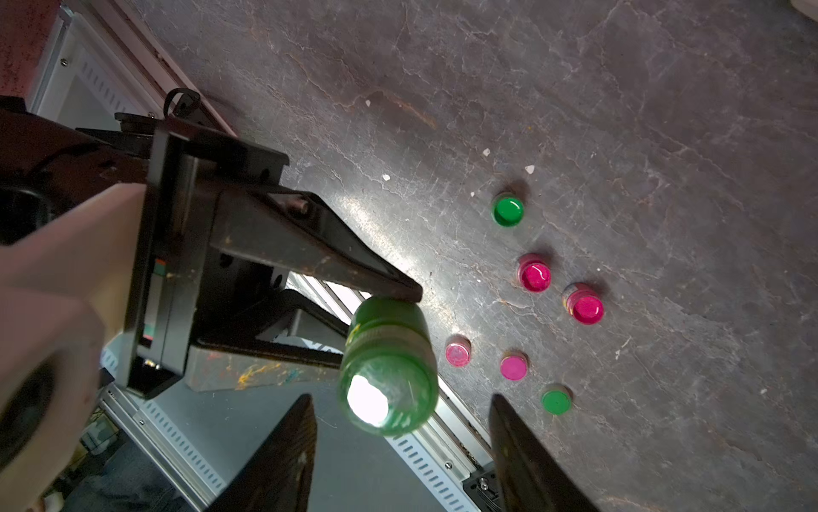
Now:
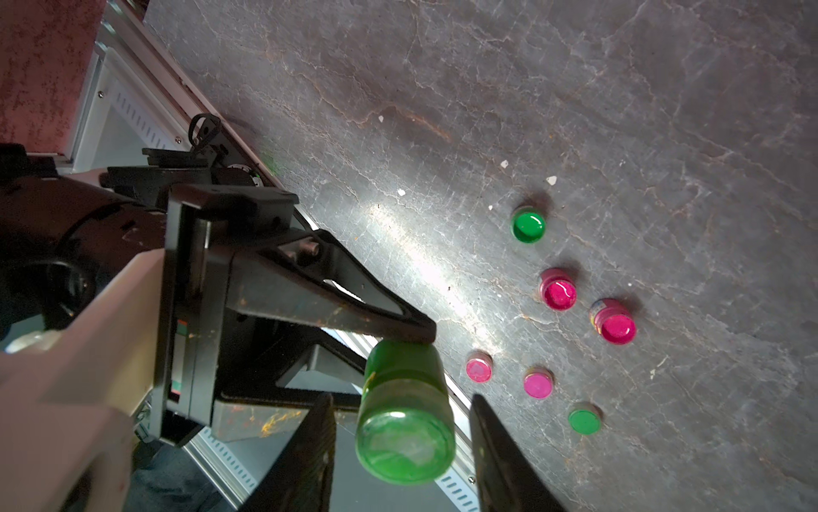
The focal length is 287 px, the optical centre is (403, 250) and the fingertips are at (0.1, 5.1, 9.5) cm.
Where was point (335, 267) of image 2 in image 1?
[323, 228]
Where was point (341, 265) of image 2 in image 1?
[329, 227]
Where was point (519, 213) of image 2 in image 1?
[499, 199]
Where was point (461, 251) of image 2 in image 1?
[443, 237]
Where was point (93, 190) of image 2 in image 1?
[67, 130]
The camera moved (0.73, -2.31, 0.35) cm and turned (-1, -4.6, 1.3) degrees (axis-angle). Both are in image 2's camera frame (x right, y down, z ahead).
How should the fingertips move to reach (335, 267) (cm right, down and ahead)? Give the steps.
Match in image 1: (323, 228)
Lens distortion: small
Without the rotation = (323, 228) rotated by (1, 4.6, -1.3) degrees = (347, 225)
Parallax in y = 225 - 267 = -42 px
Pixels from centre = 225 - 250 = -25 px
Depth = (focal length · move down - pixels from centre · move ahead) / parallax = (287 · (-2.31) - (-25) · 0.35) / (-42) = (-662.97 - (-8.75)) / (-42) = -654.22 / (-42) = 15.6 cm
Right of the camera = (x - centre x) · depth / focal length = (335 - 403) · 15.6 / 287 = -3.7 cm
Down from the camera = (y - centre y) · depth / focal length = (267 - 250) · 15.6 / 287 = 0.9 cm
Offset = (right, down, depth) - fingertips = (-3.7, 0.9, 15.6) - (0.1, 5.1, 9.5) = (-3.8, -4.2, 6.1) cm
Between the fingers? no
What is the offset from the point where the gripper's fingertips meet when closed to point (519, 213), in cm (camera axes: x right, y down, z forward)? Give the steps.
Match in image 1: (499, 199)
Lens distortion: small
Without the rotation = (499, 199) rotated by (1, 4.6, -1.3) degrees = (524, 190)
Parallax in y = 190 - 213 = -23 px
Pixels from centre = 190 - 250 = -60 px
Depth = (focal length · move down - pixels from centre · move ahead) / parallax = (287 · (-2.31) - (-60) · 0.35) / (-23) = (-662.97 - (-21)) / (-23) = -641.97 / (-23) = 27.9 cm
Right of the camera ≈ 11.2 cm
Down from the camera ≈ -3.3 cm
Offset = (right, down, depth) - fingertips = (11.2, -3.3, 27.9) - (0.1, 5.1, 9.5) = (11.1, -8.4, 18.4) cm
Between the fingers? no
